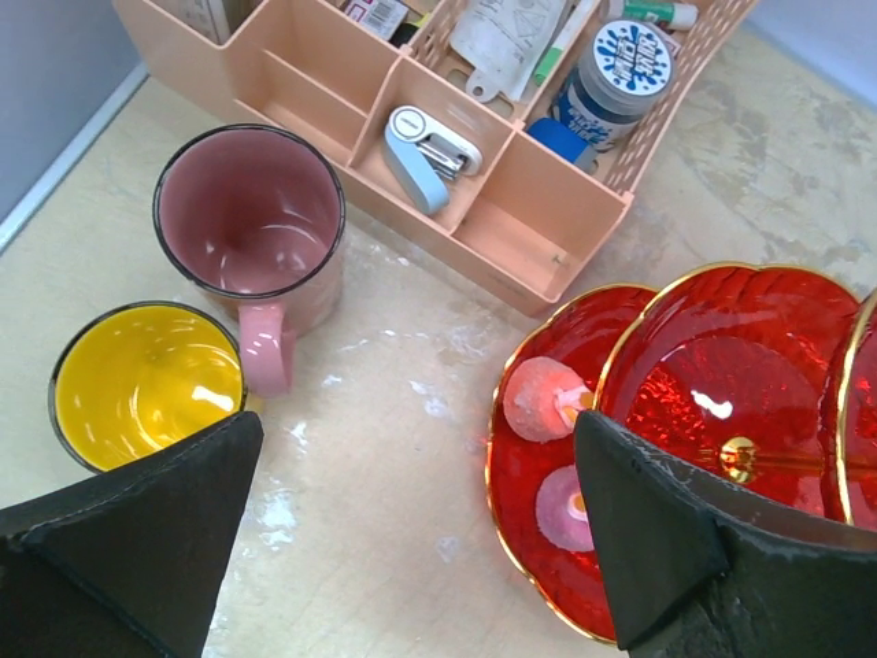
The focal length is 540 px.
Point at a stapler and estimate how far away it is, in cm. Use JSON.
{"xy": [428, 154], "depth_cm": 34.7}
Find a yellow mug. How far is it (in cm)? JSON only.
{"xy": [151, 373], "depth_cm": 32.4}
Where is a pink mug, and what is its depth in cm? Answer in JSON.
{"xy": [248, 202], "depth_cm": 31.2}
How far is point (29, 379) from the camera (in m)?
0.321
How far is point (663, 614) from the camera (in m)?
0.090
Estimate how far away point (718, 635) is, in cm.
7.2
